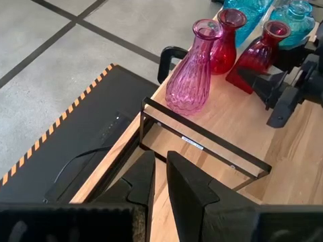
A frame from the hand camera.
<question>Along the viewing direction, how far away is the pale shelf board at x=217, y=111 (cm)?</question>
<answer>37.0cm</answer>
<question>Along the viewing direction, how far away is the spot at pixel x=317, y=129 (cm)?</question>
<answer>54.5cm</answer>
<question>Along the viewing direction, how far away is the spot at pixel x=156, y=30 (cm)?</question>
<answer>195.0cm</answer>
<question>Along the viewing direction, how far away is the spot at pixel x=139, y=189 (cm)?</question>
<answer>6.6cm</answer>
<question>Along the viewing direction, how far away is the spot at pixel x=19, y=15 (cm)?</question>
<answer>190.1cm</answer>
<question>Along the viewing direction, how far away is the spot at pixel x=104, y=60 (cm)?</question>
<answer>172.8cm</answer>
